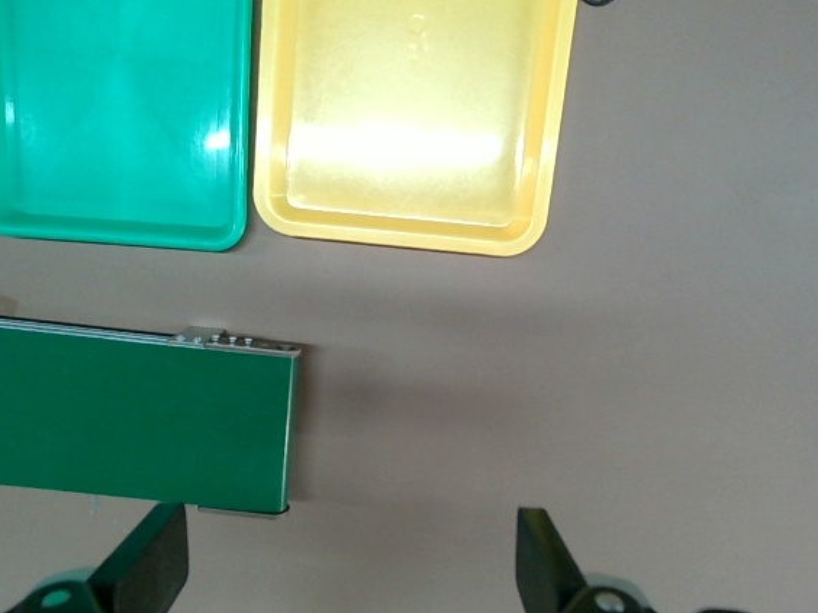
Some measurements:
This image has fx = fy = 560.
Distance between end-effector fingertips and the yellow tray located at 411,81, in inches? 17.4 inches
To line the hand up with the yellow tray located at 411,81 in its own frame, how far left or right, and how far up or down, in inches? 1.2 inches right; 9.1 inches up
